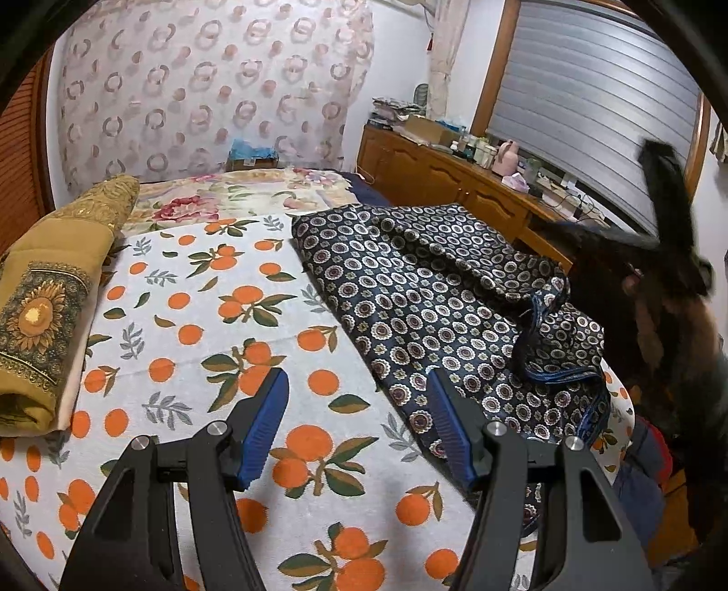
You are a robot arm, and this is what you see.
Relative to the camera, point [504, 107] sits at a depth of 55 inches.
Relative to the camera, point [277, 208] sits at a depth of 39 inches.
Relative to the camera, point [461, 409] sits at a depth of 3 inches.
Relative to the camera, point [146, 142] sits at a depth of 50 inches.
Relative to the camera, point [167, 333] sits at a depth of 7 inches.
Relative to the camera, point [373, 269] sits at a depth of 11 inches.
